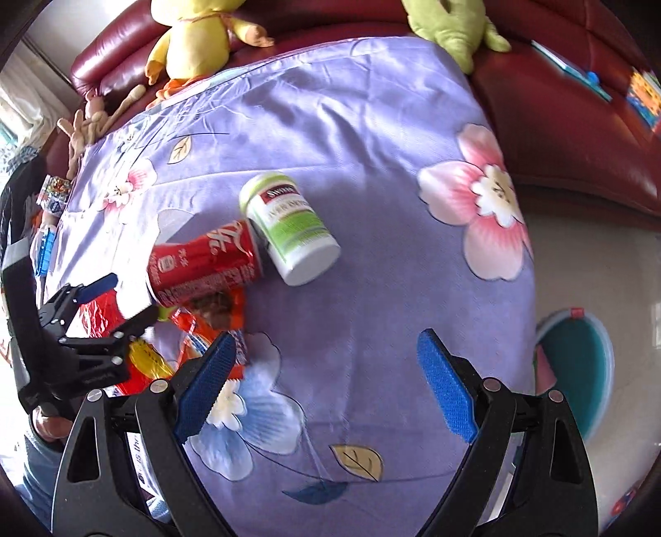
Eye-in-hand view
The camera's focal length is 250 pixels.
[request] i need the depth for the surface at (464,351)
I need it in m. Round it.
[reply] The depth is 0.17 metres.
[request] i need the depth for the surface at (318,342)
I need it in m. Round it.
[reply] The depth is 0.20 metres.
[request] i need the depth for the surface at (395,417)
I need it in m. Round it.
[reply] The depth is 0.17 metres.
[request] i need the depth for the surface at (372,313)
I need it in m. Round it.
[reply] The depth is 0.20 metres.
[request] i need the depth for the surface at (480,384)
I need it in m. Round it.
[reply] The depth is 0.07 metres.
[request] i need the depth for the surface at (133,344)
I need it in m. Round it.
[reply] The depth is 0.20 metres.
